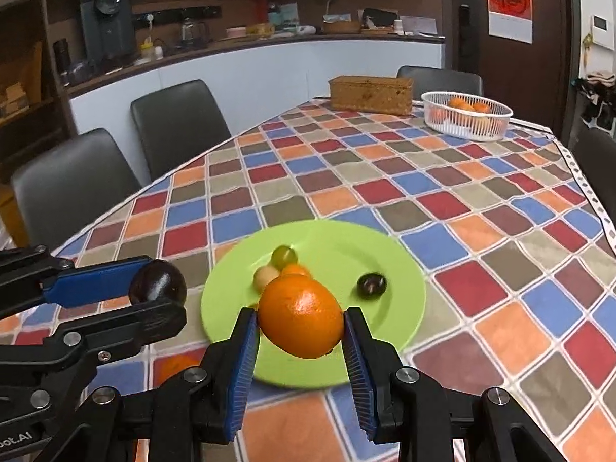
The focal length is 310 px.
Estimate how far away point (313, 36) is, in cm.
177.1
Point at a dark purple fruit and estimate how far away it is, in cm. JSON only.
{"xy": [156, 279], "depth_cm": 12.0}
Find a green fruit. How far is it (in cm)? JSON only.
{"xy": [283, 256], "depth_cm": 33.4}
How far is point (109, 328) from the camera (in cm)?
9.2
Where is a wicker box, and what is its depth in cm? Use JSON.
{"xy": [350, 92], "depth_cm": 88.8}
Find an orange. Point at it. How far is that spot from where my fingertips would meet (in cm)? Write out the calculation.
Where the fingertips would meet: pixel (302, 318), depth ~ 12.9 cm
Orange: pixel (299, 313), depth ~ 10.8 cm
Forward = object depth - fingertip depth = 10.8 - 12.9 = -2.1 cm
Right of the fingertips ~ -0.1 cm
Down from the fingertips ~ -0.8 cm
Total distance = sqrt(forward**2 + right**2 + down**2) = sqrt((-2.1)**2 + (-0.1)**2 + (-0.8)**2) = 2.2 cm
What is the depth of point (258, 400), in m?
0.226
